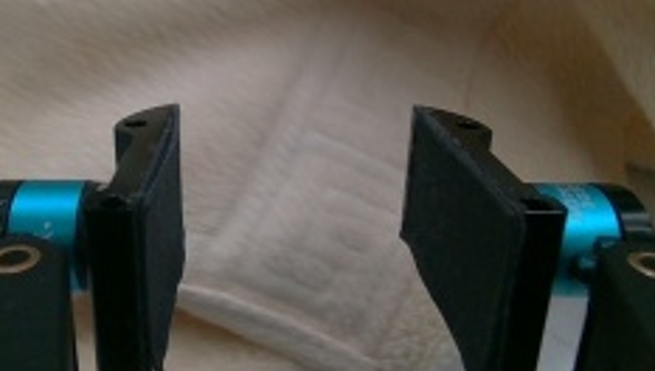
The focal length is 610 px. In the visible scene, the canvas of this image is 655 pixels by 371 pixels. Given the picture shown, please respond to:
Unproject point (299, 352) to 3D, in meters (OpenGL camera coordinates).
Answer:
(-0.007, -0.040, -0.153)

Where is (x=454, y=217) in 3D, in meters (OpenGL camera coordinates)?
(0.018, -0.004, -0.093)

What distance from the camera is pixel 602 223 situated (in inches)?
3.33

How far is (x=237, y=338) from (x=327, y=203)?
1.62 inches

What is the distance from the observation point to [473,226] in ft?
0.283

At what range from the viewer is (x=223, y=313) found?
15.1cm

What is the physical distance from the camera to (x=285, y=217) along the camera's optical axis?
15.9 centimetres

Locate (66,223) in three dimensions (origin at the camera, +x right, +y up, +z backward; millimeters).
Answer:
(-34, -5, -77)

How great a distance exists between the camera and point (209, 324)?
0.155 metres

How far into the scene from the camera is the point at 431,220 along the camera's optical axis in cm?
10.0

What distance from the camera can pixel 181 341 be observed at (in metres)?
0.153

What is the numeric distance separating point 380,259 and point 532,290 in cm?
8.5

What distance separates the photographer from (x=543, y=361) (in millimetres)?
161

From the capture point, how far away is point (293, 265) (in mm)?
157
